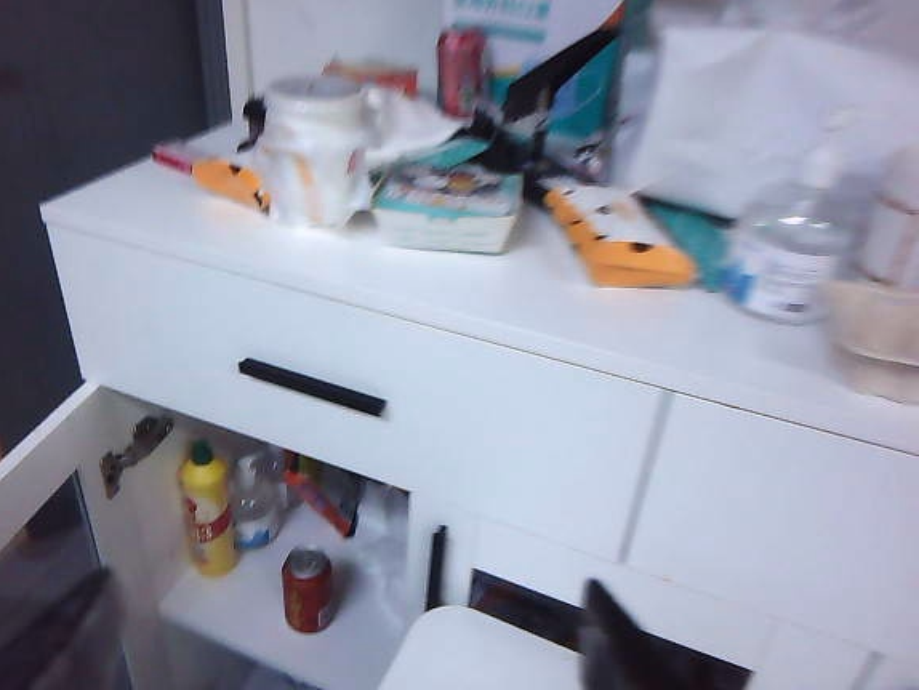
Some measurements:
### Can you estimate how long the can at pixel <308, 569> is?
around 11.7 cm

### need width of the can at pixel <308, 569>
around 6.4 cm

